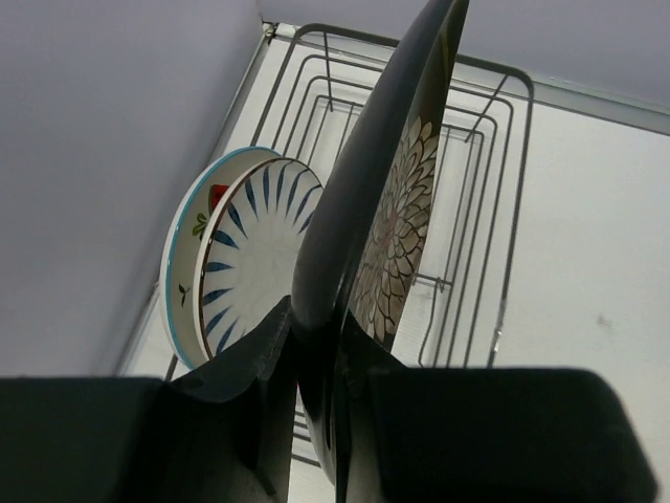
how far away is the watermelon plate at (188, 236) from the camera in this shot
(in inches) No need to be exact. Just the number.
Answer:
11
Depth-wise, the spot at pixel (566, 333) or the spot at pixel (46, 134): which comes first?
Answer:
spot at pixel (46, 134)
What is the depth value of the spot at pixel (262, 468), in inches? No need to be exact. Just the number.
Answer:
3
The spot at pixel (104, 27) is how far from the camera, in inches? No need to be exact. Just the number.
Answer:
13
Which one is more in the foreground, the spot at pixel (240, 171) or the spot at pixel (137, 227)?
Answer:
spot at pixel (240, 171)
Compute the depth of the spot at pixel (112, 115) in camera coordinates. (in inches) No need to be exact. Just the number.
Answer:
14
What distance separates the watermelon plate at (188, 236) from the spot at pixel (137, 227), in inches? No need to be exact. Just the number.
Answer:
8
